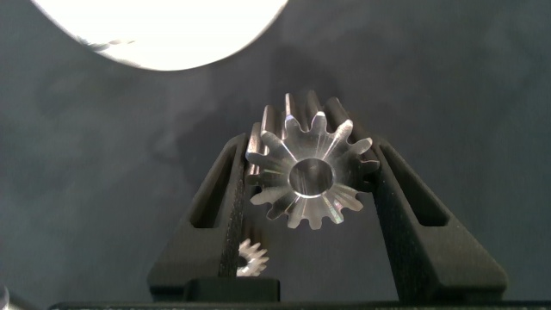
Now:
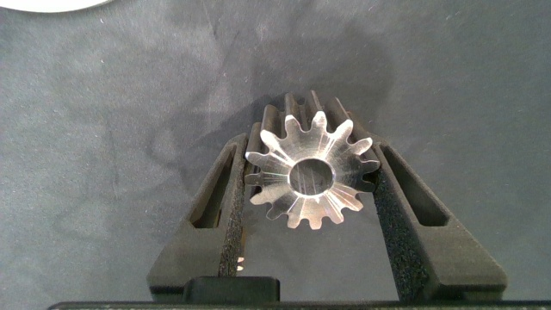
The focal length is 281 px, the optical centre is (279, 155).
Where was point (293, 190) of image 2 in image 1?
moved
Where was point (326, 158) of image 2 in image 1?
moved
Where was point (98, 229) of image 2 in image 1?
[146, 229]
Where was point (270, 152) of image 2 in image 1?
moved
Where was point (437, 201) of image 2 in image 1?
on the gripper
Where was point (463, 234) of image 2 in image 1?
on the gripper
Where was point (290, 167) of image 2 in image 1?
moved
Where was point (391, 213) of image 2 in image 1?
on the gripper
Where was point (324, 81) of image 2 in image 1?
hidden
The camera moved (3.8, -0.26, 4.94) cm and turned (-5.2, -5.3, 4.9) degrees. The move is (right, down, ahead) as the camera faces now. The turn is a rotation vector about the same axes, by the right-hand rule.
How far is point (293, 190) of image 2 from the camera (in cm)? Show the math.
Match in image 1: it moved, so can't triangulate
Depth ≈ 10.4 cm
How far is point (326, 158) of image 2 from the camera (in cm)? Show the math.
Match in image 1: it moved, so can't triangulate
Depth ≈ 9.8 cm
